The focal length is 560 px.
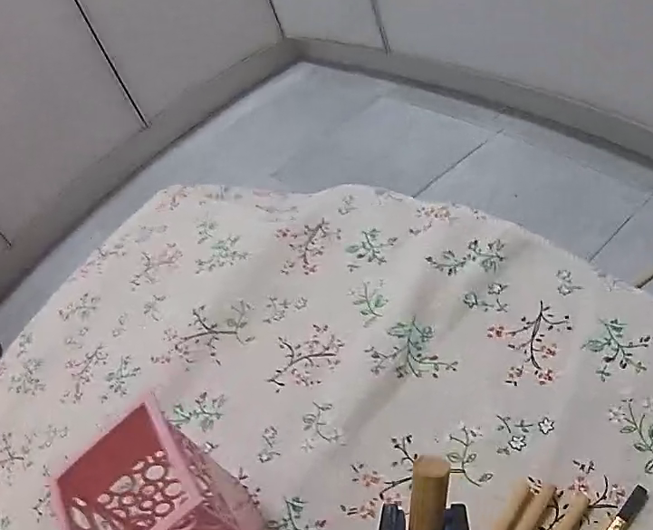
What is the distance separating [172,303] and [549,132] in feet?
2.430

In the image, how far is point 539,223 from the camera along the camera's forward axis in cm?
77.9

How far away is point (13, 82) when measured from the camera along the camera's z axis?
103.0 centimetres

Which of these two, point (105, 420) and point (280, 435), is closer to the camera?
point (280, 435)

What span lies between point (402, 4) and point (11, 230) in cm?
96.3

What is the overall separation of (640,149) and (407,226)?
56.7 cm

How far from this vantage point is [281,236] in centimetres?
47.3

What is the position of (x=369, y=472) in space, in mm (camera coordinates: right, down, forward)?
(23, 121, 310)

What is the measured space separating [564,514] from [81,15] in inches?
49.93

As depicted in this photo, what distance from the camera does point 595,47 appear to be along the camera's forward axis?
71.3cm

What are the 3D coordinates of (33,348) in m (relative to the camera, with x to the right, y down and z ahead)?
(-0.301, 0.067, 0.508)

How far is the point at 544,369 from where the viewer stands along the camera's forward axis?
1.039ft

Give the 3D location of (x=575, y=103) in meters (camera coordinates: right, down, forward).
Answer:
(0.389, -0.282, 0.828)

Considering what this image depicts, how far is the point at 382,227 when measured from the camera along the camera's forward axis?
0.454m

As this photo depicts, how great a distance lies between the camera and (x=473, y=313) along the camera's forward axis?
36.2 cm

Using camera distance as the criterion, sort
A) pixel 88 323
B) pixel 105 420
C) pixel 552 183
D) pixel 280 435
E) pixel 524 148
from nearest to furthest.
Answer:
pixel 280 435 → pixel 105 420 → pixel 88 323 → pixel 552 183 → pixel 524 148

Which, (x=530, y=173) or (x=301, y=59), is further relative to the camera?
(x=301, y=59)

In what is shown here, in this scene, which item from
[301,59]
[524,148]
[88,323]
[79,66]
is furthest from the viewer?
[301,59]

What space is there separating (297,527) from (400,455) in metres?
0.076

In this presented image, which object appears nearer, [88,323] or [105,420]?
[105,420]

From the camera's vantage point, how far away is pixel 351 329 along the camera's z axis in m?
0.390

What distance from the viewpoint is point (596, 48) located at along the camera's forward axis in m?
0.712

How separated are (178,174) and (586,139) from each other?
0.863m
